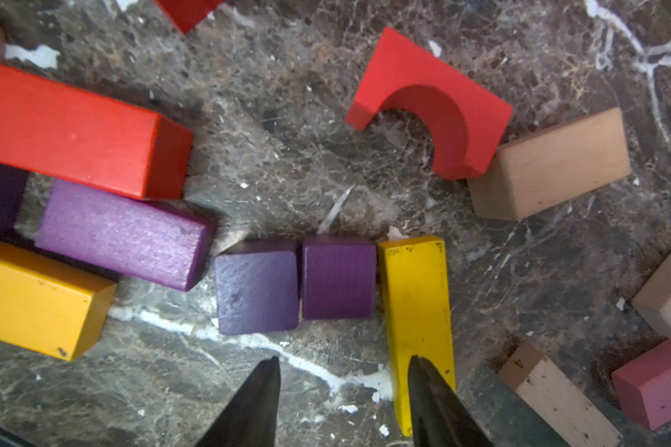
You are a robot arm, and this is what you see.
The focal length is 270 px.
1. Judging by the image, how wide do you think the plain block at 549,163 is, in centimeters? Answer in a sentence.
The real width of the plain block at 549,163 is roughly 3.1 cm.
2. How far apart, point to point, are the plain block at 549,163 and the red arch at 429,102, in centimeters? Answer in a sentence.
The distance of the plain block at 549,163 from the red arch at 429,102 is about 5.7 cm.
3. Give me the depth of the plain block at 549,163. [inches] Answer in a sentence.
The plain block at 549,163 appears at a camera distance of 4.5 in.
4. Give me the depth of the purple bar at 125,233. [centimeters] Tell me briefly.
The purple bar at 125,233 sits 10.6 cm from the camera.
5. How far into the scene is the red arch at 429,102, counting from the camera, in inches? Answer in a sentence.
The camera is separated from the red arch at 429,102 by 4.5 in.
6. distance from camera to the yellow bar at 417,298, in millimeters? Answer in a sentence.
The camera sees the yellow bar at 417,298 at a depth of 127 mm.
